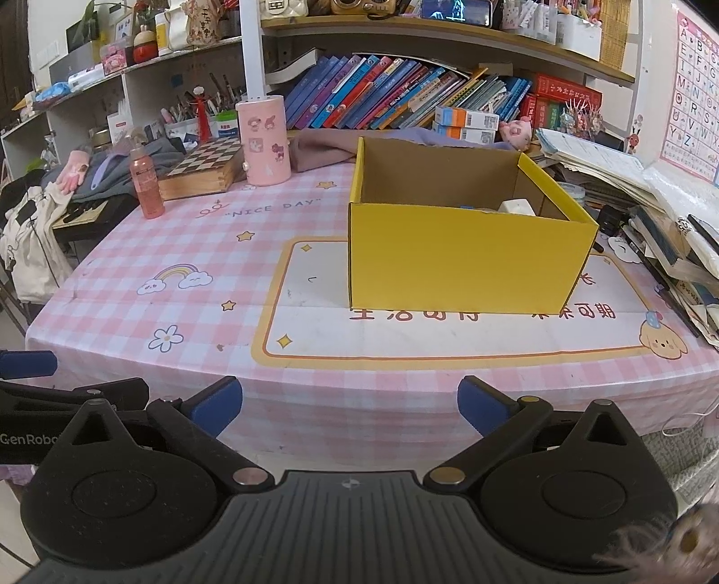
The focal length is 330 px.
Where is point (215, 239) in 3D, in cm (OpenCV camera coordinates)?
(-19.2, -8.7, 45.9)

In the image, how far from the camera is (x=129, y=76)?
644 mm

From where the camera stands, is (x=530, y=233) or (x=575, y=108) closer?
(x=530, y=233)

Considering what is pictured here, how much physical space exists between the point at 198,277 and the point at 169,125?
2.455 ft

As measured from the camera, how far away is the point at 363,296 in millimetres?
335

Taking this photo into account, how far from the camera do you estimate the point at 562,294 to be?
312 mm

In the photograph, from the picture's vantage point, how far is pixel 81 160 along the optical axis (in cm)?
63.7

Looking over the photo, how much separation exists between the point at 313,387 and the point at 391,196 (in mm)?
318

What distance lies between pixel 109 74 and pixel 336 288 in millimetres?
970

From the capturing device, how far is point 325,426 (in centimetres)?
30.3

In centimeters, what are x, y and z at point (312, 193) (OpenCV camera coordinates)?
(-6.1, -18.3, 56.3)

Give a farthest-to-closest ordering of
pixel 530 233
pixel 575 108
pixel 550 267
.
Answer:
pixel 575 108
pixel 550 267
pixel 530 233

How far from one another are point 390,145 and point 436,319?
0.253 m

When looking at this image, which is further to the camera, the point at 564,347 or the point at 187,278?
the point at 187,278

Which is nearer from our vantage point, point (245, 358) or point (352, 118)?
point (245, 358)

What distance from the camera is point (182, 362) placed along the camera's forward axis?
0.963 ft

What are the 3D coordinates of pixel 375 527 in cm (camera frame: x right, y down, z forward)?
(0.5, 3.6, 4.4)

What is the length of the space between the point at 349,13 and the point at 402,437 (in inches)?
30.51

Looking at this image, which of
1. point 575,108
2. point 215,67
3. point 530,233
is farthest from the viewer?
point 215,67

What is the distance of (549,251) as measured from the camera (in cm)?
27.8

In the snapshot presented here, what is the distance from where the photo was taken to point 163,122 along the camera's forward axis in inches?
33.38

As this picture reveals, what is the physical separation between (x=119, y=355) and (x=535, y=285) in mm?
445

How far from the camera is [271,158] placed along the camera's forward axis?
1.852ft
